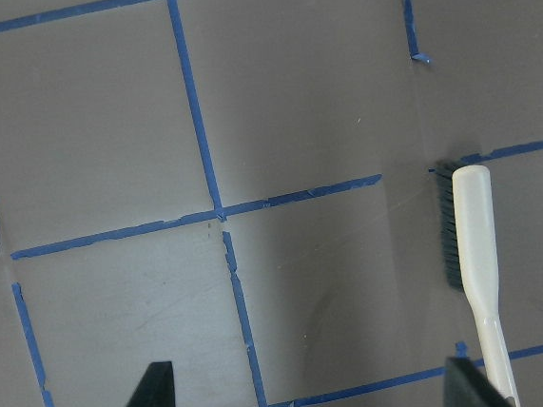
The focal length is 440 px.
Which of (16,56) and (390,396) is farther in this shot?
(390,396)

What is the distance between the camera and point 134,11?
0.467m

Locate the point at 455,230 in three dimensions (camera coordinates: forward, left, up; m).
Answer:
(0.497, -0.208, -0.031)

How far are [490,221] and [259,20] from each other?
12.59 inches

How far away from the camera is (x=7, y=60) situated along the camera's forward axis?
466mm

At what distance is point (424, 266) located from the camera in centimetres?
50.4

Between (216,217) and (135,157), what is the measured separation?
109mm

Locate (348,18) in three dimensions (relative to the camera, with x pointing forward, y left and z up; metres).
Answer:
(0.475, -0.082, 0.197)

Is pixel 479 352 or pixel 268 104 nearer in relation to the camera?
pixel 268 104

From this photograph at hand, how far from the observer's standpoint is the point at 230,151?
48.4 cm

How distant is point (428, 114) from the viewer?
19.21 inches

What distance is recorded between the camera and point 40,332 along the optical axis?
0.495 meters

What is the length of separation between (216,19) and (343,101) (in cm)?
16.1

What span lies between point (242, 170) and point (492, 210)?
266mm

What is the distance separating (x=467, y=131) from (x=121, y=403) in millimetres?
501

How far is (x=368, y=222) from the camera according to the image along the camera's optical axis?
49.7cm

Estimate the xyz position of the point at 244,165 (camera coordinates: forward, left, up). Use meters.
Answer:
(0.486, 0.029, 0.041)

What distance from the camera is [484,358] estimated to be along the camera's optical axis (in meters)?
0.455

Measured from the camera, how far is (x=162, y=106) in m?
0.477

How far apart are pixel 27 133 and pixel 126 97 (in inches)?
4.45

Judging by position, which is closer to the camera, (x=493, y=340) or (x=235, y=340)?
(x=493, y=340)
